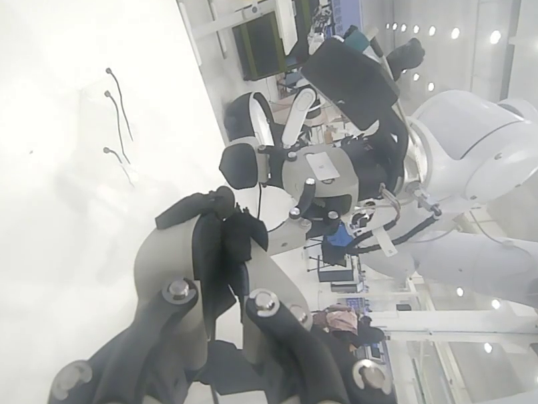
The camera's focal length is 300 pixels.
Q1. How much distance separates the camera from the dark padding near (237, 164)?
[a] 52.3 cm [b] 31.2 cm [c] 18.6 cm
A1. b

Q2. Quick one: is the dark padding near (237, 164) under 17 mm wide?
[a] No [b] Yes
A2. a

